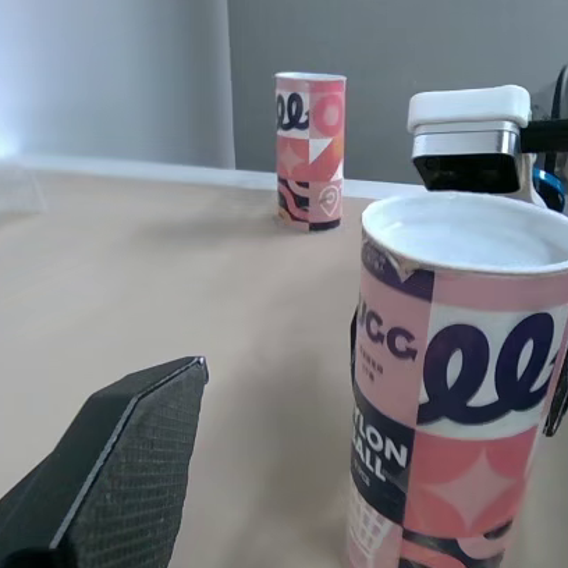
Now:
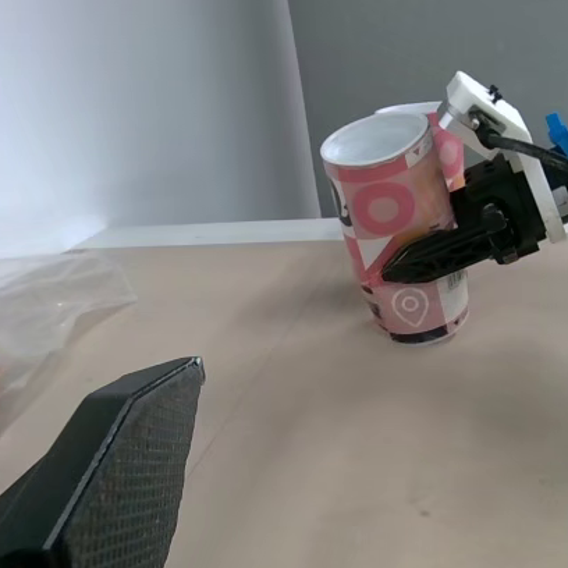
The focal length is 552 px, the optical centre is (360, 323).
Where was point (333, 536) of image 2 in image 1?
hidden
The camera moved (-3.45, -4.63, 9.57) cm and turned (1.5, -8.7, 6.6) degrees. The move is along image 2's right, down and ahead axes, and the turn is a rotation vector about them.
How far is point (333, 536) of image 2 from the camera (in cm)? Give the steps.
In image 1: hidden, so can't triangulate
Depth by eye ≈ 24.7 cm
